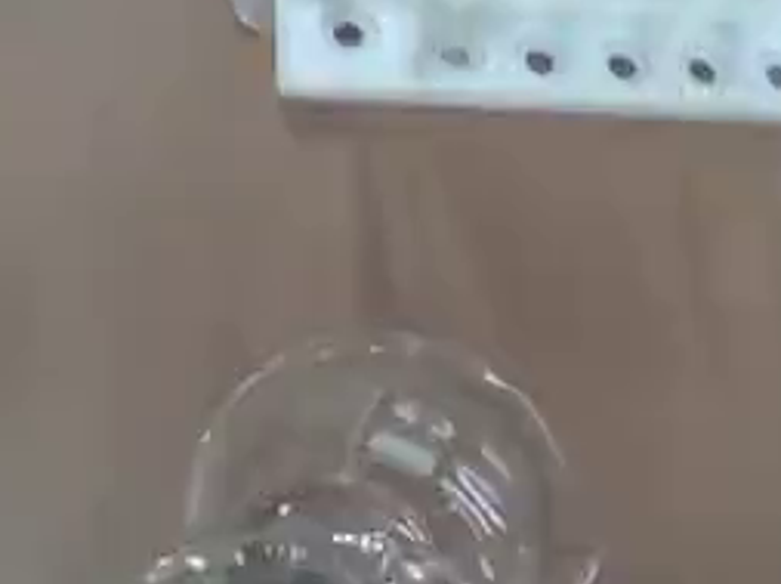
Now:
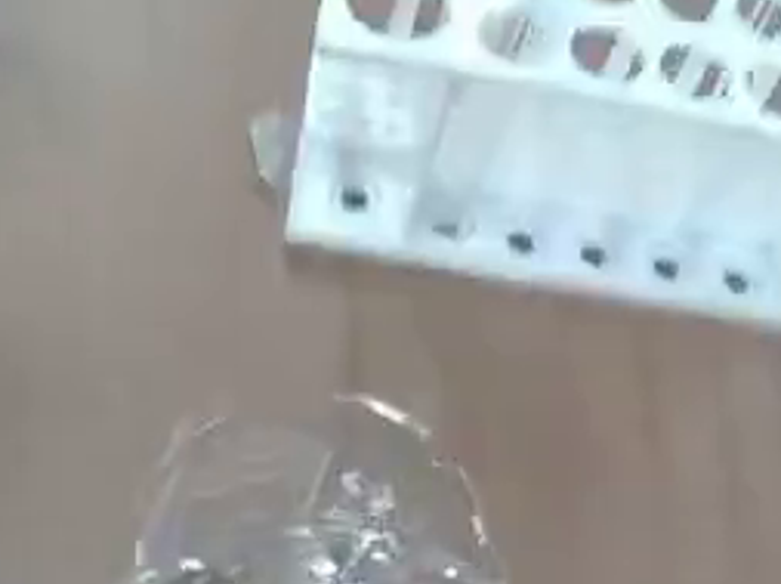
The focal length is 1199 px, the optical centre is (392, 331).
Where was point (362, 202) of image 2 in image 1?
[358, 37]
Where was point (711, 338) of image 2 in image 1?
[754, 139]
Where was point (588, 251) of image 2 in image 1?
[614, 62]
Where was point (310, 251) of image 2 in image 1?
[307, 101]
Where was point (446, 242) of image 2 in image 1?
[458, 72]
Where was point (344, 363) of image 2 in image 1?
[357, 226]
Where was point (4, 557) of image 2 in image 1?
[34, 505]
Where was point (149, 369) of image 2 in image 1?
[152, 268]
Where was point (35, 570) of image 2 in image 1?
[69, 514]
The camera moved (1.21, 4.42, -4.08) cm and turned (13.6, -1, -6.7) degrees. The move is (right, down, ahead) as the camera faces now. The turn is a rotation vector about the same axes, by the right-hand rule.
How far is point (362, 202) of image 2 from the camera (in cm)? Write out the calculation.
Same point in image 1: (358, 37)
Lens distortion: small
Without the rotation = (358, 37) rotated by (-13.6, 1, 6.7) degrees = (397, 326)
Disparity in y = 326 - 202 = 124 px
Pixels from centre = 326 - 331 = -5 px
Depth = (focal length * move down - pixels from centre * move ahead) / disparity = (1199 * 4.42 - (-5) * (-4.08)) / 124 = (5299.58 - 20.4) / 124 = 5279.18 / 124 = 42.6 cm
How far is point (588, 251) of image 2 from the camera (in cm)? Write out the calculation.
Same point in image 1: (614, 62)
Lens distortion: small
Without the rotation = (614, 62) rotated by (-13.6, 1, 6.7) degrees = (644, 378)
Disparity in y = 378 - 251 = 127 px
Pixels from centre = 378 - 331 = 47 px
Depth = (focal length * move down - pixels from centre * move ahead) / disparity = (1199 * 4.42 - 47 * (-4.08)) / 127 = (5299.58 - (-191.76)) / 127 = 5491.34 / 127 = 43.2 cm
